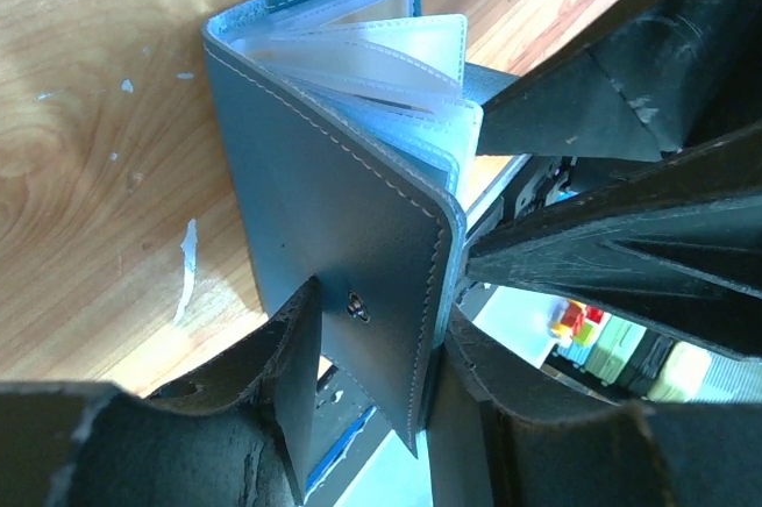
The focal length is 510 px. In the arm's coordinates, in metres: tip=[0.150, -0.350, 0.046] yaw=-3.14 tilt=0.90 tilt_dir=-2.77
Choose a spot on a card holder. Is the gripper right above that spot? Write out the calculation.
Card holder: at (354, 222)
Where the gripper would land: (278, 238)
Offset right in the image: about -0.024 m (measured in the arm's xy plane; from this camera angle, the point appears right of the landing spot)
Offset up in the image: about 0.043 m
Image right, in the arm's axes = (cos(yaw), sin(yaw)) = (cos(-3.14), sin(-3.14)) = (-1.000, -0.002)
Image up, in the arm's axes = (-sin(yaw), cos(yaw)) = (0.002, -1.000)
Move = offset right * image right + offset up * image up = -0.024 * (-1.000, -0.002) + 0.043 * (0.002, -1.000) = (0.024, -0.043) m
Goal = tip + move = (0.150, -0.350) + (0.024, -0.043) = (0.174, -0.393) m
Length of the move = sqrt(0.024^2 + (-0.043)^2) = 0.049 m
Lined up (within 0.02 m)? 0.049 >= 0.02, so no
